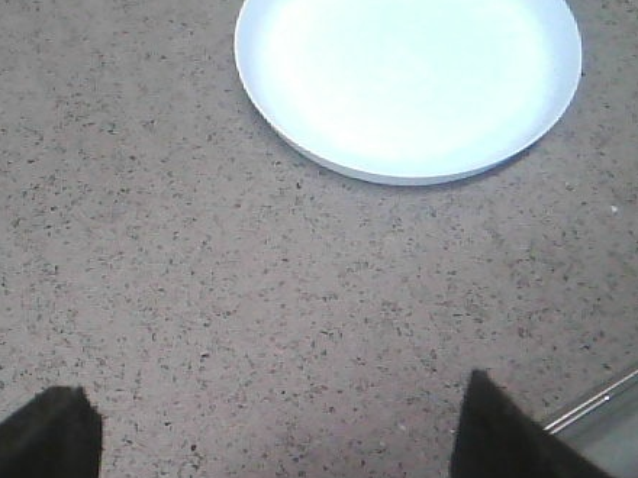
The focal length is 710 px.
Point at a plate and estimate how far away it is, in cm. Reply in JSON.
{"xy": [402, 71], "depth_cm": 39.1}
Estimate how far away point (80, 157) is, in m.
0.375
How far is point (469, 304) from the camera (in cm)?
32.8
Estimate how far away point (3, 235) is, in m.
0.353
